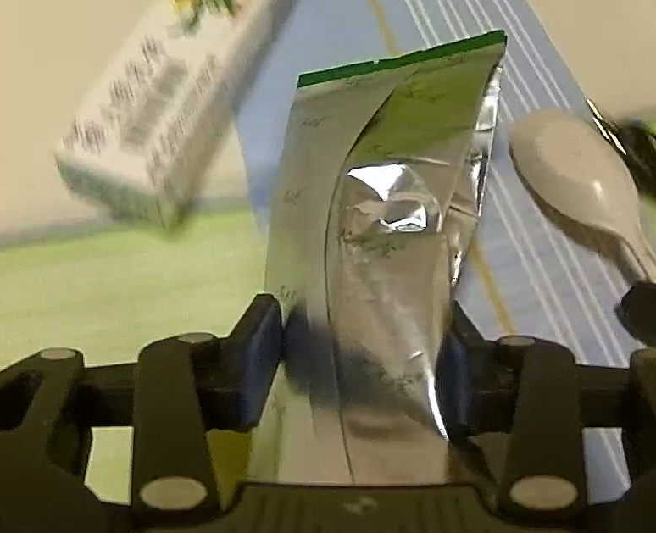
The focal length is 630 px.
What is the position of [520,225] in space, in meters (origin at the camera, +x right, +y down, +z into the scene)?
(0.069, -0.013, 0.219)

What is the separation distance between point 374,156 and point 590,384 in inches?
2.42

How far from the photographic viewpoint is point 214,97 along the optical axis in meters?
0.202

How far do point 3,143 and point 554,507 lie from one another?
0.221 m

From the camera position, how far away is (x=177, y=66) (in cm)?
20.2

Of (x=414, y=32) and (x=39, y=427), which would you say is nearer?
(x=39, y=427)

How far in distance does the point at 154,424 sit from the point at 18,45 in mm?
218

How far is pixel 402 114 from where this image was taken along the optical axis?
127 mm

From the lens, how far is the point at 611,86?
0.827 feet

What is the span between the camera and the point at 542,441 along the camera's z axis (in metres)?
0.075

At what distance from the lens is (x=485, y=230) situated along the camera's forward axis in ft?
0.714

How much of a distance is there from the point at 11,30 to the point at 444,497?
259 mm

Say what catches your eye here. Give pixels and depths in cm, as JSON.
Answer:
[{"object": "white carton", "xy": [178, 96], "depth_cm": 19.7}, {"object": "crumpled silver foil bag", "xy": [390, 197], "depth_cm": 12.2}, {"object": "spoon", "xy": [576, 172], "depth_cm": 21.1}]

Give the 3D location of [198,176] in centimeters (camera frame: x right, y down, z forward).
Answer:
(-4.5, -3.0, 21.6)

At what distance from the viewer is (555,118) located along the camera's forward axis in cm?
22.4

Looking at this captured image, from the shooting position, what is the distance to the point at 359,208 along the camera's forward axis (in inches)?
4.85

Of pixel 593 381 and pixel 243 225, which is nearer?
pixel 593 381

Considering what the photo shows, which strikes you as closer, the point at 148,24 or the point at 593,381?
the point at 593,381
